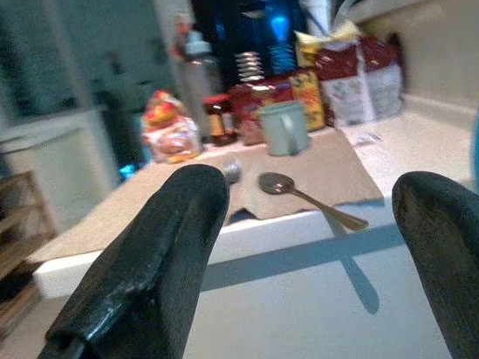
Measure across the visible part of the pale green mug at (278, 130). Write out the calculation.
Real size ~ 7.5 cm
Edges: (264, 133), (306, 125)
Apparent size = sqrt((306 - 264)**2 + (133 - 125)**2) = 43 px
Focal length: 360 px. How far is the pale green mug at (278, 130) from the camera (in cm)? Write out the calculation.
Depth = focal length * real size / apparent size = 360 * 7.5 / 43 = 62.8 cm
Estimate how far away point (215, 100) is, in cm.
76.3
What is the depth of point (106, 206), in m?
0.546
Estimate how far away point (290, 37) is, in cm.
88.0
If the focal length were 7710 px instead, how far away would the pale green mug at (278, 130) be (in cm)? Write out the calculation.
Depth = focal length * real size / apparent size = 7710 * 7.5 / 43 = 1344.8 cm
